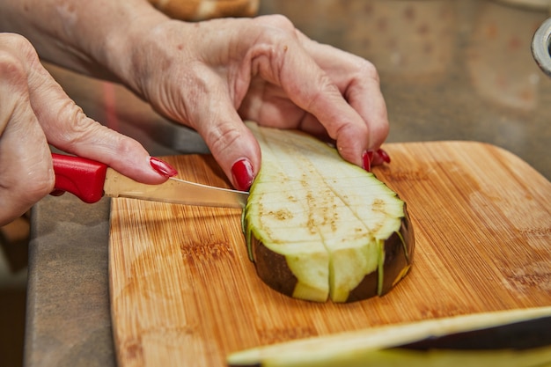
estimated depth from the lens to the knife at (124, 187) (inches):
22.2
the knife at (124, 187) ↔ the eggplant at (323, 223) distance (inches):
4.7
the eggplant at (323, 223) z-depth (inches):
21.3
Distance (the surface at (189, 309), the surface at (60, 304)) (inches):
2.9
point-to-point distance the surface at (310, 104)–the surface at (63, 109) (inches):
6.5
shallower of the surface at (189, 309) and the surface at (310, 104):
surface at (189, 309)
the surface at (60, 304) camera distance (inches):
20.9
